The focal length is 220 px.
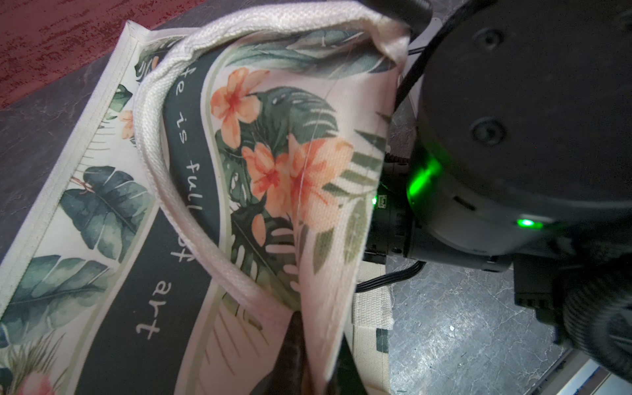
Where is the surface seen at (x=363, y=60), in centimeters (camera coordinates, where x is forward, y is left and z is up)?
(9.5, -2.2, 5.4)

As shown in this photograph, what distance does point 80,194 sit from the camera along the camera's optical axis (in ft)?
0.646

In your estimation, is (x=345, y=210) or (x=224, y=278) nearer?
(x=345, y=210)

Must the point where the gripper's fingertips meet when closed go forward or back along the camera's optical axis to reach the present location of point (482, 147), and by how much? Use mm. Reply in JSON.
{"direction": "back", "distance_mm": 41}

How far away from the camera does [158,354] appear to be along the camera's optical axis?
0.402 feet

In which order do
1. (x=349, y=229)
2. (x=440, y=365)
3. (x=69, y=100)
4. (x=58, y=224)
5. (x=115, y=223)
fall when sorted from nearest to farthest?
1. (x=349, y=229)
2. (x=115, y=223)
3. (x=58, y=224)
4. (x=440, y=365)
5. (x=69, y=100)

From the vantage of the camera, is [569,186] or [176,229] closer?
[569,186]

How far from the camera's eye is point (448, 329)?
0.235 metres

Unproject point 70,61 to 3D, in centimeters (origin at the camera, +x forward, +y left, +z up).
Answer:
(39.7, 43.8, 22.6)

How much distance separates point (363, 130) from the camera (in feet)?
0.286

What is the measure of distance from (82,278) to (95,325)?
0.051 m

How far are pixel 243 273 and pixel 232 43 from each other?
0.123m

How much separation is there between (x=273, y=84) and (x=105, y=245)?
183mm

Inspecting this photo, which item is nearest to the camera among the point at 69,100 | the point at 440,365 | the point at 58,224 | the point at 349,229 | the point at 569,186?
the point at 569,186

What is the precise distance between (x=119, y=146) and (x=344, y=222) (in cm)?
23.0

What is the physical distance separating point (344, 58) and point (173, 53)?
11.5 centimetres

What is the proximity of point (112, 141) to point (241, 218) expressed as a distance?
174mm

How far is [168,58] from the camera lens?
0.471ft

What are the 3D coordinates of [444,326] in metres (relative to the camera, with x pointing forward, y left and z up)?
(0.236, -0.139, -0.131)

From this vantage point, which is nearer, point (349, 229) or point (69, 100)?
point (349, 229)

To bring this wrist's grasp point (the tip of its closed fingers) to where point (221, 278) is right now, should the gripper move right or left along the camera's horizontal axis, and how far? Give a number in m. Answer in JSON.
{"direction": "left", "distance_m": 0.050}

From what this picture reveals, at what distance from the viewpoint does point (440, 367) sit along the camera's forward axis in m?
0.225

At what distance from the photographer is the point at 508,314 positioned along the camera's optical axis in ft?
0.775

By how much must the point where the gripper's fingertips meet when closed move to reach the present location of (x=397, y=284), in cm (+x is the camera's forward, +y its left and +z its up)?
(15.6, -9.5, -4.4)

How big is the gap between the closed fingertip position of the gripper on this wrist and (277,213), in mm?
53

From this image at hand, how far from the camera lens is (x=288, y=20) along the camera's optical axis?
0.102 m

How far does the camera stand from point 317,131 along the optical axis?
0.093 m
